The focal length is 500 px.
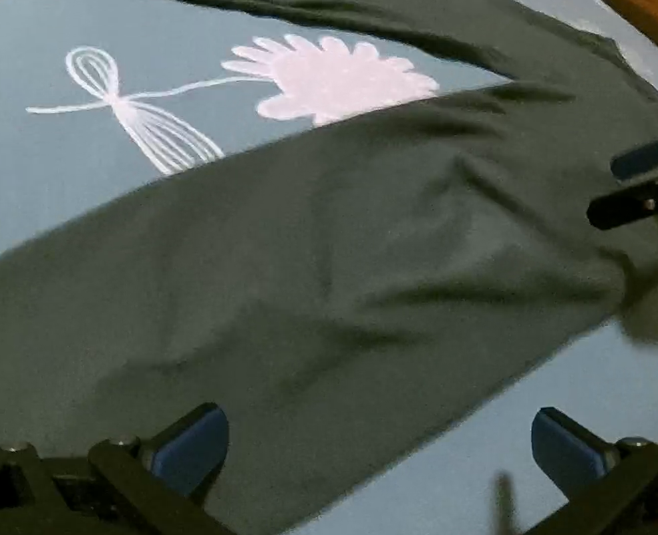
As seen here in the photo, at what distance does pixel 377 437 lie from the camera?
159 millimetres

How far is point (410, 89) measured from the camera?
31.1 centimetres

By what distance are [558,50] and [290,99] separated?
1.198ft

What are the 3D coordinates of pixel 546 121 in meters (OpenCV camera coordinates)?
(0.159, -0.111, 0.337)

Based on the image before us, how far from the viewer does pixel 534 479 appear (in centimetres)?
16.4

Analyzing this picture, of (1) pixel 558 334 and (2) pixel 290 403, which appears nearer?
(2) pixel 290 403

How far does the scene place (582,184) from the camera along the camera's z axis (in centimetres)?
29.5

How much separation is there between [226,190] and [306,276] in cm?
5.2

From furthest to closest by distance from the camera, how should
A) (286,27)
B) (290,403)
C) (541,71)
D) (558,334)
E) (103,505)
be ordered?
(541,71) → (286,27) → (558,334) → (290,403) → (103,505)

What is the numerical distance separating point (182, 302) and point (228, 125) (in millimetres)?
106

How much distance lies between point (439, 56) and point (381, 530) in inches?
13.45

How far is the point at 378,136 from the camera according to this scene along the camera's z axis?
0.254 meters

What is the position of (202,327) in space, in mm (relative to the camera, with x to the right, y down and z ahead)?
(-43, 20, 164)

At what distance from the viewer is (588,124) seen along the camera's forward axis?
0.366 metres

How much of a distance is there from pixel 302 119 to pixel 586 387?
0.194 meters

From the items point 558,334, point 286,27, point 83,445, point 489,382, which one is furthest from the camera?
point 286,27

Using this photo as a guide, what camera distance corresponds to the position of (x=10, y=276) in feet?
0.504

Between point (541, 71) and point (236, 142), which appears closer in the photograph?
point (236, 142)

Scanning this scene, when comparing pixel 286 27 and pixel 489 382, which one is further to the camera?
pixel 286 27

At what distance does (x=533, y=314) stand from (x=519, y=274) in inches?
0.83

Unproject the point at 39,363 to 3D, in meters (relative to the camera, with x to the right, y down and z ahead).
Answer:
(-0.094, 0.029, 0.140)

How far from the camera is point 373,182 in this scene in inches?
9.13

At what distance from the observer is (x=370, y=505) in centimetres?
14.5
